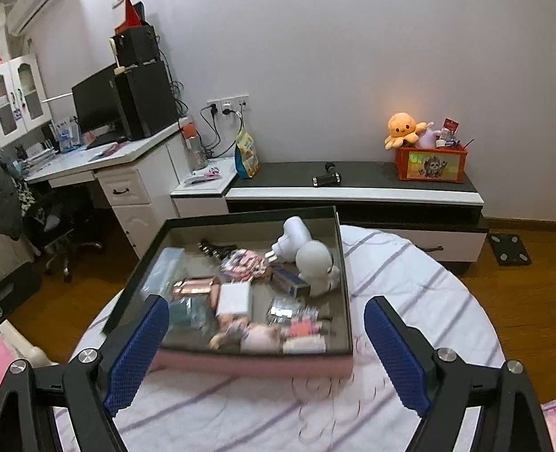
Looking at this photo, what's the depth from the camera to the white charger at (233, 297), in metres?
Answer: It's 0.317m away.
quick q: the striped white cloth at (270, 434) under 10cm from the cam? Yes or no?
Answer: No.
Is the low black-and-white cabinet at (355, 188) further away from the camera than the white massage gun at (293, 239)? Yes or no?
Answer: Yes.
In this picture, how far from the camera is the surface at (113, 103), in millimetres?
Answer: 1275mm, roughly.
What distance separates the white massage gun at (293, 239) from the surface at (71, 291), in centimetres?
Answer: About 174.2cm apart.
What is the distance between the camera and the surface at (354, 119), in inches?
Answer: The surface at (354, 119) sits about 48.2in away.
